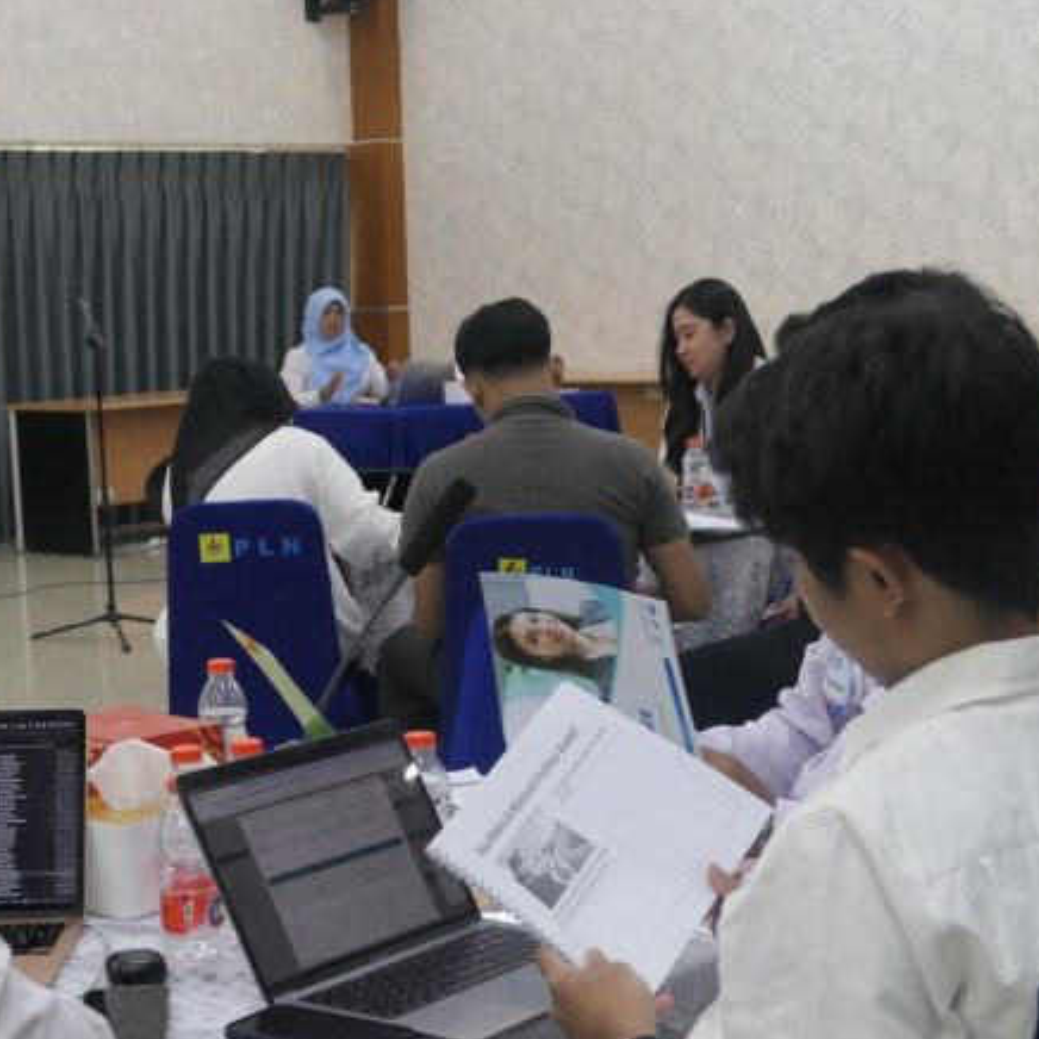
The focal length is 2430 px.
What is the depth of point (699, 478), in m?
5.82
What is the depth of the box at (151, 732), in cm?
321.8
